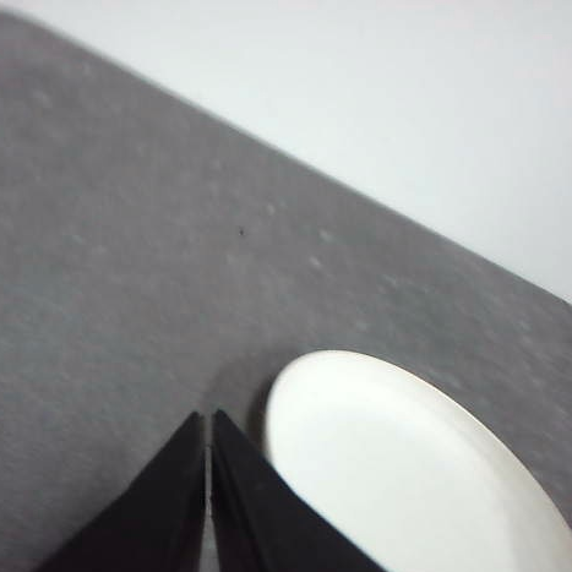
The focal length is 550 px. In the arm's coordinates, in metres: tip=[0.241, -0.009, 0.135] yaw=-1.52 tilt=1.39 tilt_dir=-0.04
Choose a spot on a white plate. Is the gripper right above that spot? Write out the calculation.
White plate: pixel (396, 477)
Spot straight below the gripper: below the image
Gap right in the image ~ 0.174 m
Gap up in the image ~ 0.130 m
Image right, in the arm's axes = (cos(yaw), sin(yaw)) = (cos(-1.52), sin(-1.52)) = (0.051, -0.999)
Image up, in the arm's axes = (-sin(yaw), cos(yaw)) = (0.999, 0.051)
Move = gap right * image right + gap up * image up = 0.174 * (0.051, -0.999) + 0.130 * (0.999, 0.051) = (0.139, -0.167) m
Target = tip + move = (0.241, -0.009) + (0.139, -0.167) = (0.380, -0.176) m
Length of the move = sqrt(0.139**2 + (-0.167)**2) = 0.217 m
Lined up (within 0.02 m)? 0.217 >= 0.02, so no
